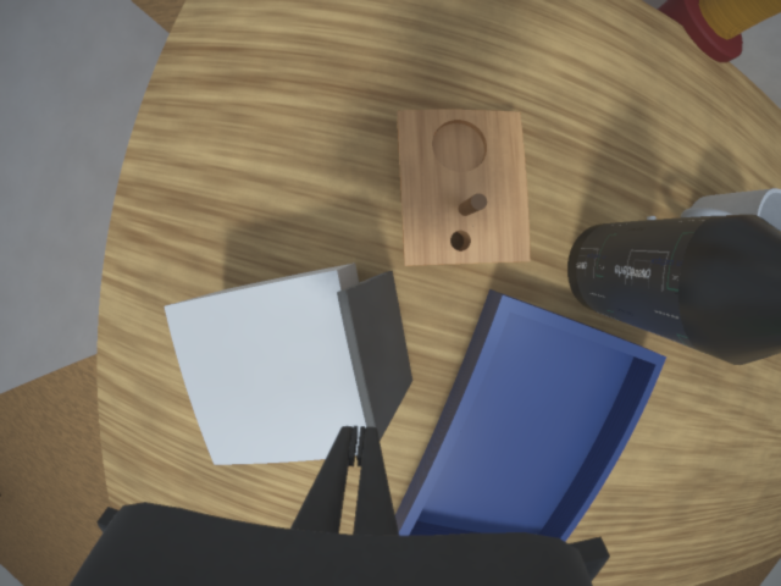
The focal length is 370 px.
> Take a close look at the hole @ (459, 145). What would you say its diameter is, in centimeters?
3.4
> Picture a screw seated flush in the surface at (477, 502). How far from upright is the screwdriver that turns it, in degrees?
0
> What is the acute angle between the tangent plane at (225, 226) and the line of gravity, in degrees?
90
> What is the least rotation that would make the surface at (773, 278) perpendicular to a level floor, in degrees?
27
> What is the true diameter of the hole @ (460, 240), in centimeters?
1.3
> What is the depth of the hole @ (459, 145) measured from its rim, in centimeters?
0.7
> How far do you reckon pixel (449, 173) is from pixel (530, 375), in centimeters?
15.1
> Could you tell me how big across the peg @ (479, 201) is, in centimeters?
0.8
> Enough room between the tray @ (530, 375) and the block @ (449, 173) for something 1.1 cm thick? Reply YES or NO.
YES
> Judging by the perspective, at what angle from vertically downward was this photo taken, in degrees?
7
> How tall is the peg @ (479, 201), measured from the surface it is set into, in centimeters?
3.9
